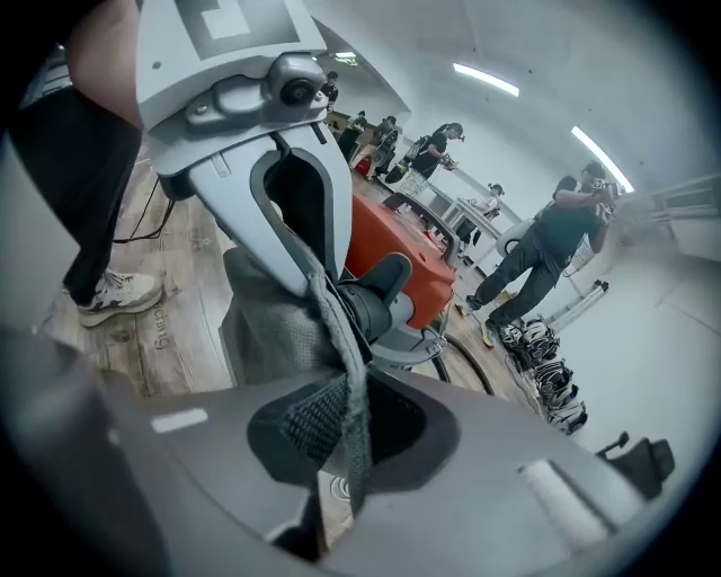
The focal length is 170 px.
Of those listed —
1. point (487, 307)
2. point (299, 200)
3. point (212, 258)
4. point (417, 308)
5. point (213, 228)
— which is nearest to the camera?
point (299, 200)

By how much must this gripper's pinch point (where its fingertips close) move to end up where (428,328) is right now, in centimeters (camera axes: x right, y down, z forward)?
(10.9, 1.8, 13.3)

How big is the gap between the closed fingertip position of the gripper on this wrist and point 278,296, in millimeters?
65

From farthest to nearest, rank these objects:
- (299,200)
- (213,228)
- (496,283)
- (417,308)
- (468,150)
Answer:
(468,150), (496,283), (213,228), (417,308), (299,200)

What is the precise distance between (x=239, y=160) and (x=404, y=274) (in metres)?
0.145

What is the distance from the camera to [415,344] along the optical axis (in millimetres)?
222

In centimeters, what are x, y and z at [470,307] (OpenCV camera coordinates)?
(97.3, 23.2, 134.2)

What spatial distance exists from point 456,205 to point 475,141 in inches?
101.57

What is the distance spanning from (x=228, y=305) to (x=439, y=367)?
850mm

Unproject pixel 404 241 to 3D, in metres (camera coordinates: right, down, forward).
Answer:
(0.050, -0.044, 0.183)

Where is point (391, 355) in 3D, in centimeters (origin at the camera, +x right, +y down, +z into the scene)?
(4.1, 9.8, 21.0)

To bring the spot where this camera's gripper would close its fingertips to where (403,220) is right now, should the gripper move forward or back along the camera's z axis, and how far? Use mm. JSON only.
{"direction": "forward", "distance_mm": 174}

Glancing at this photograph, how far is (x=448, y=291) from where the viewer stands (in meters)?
0.214

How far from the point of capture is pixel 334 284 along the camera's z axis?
0.122 metres

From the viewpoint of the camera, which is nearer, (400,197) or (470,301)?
(400,197)

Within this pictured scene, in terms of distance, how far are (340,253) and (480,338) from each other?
5.167ft

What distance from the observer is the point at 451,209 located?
2.048 metres

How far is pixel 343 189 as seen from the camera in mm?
112

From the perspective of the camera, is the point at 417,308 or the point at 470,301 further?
the point at 470,301

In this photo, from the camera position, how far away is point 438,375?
26.17 inches

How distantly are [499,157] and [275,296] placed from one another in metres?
4.761

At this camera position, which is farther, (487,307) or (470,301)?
(487,307)

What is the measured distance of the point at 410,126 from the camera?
3.494 meters

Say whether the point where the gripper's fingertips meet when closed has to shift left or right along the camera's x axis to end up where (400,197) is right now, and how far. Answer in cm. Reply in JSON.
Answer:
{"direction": "right", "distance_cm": 7.3}

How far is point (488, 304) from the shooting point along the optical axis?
206.9cm

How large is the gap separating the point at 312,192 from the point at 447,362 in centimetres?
95.3

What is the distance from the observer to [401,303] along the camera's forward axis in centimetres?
18.8
